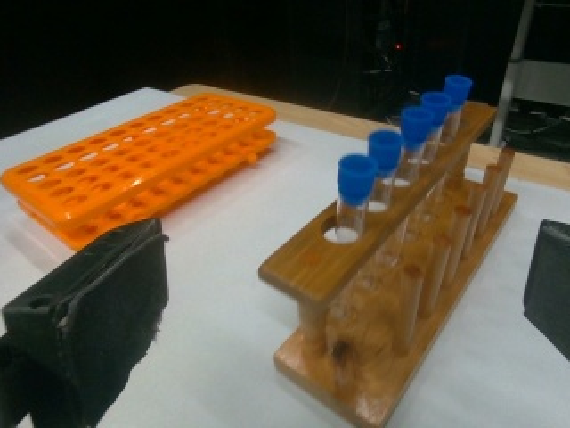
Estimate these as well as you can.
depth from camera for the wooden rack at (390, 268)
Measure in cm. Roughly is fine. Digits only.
26

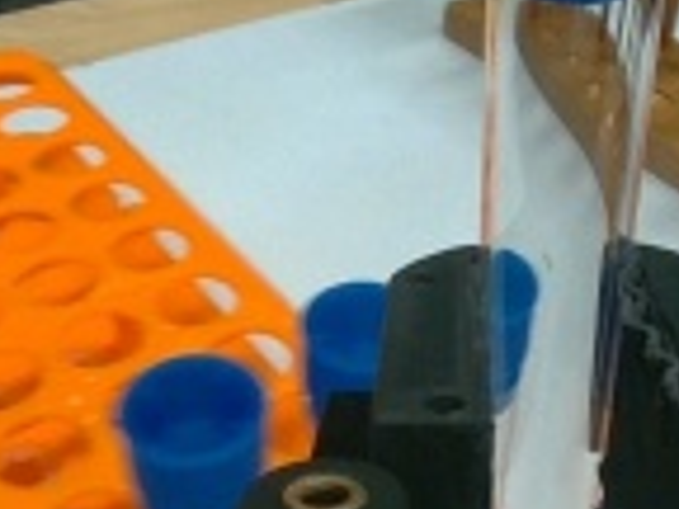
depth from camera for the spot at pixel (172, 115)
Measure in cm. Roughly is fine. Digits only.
39

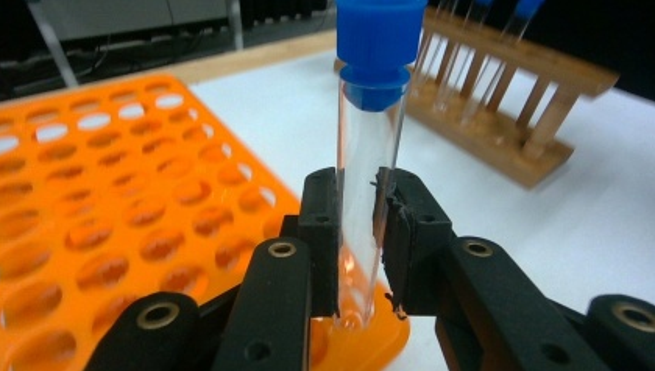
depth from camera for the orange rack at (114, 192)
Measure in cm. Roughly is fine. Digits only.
16

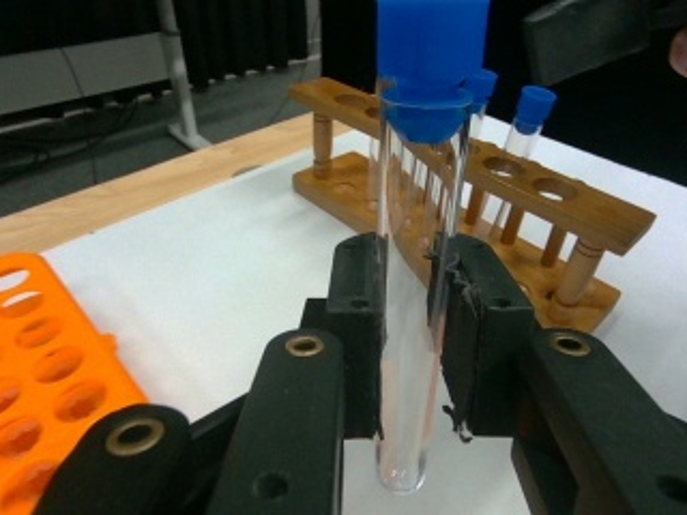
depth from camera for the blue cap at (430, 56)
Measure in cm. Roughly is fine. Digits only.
6

